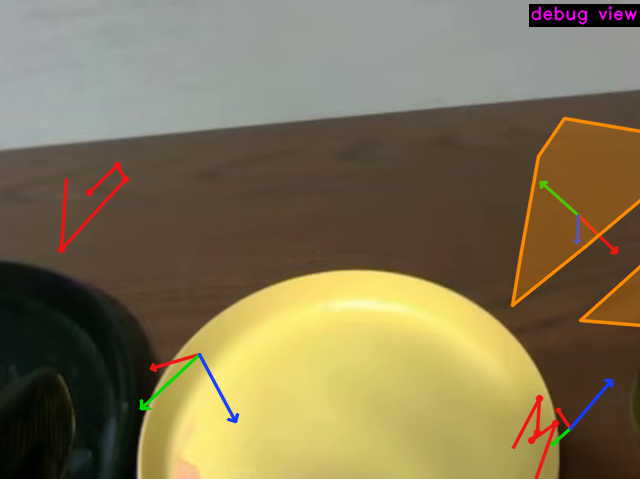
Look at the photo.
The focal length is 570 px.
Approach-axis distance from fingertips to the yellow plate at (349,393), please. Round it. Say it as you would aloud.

sixteen centimetres

